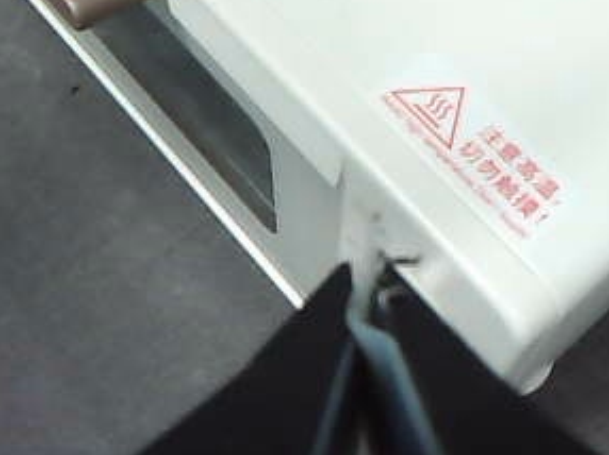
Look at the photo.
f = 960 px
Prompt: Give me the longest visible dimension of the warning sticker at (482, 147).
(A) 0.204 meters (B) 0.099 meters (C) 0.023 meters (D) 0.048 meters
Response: (D) 0.048 meters

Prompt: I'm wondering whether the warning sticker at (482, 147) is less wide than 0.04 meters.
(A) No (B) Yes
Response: (B) Yes

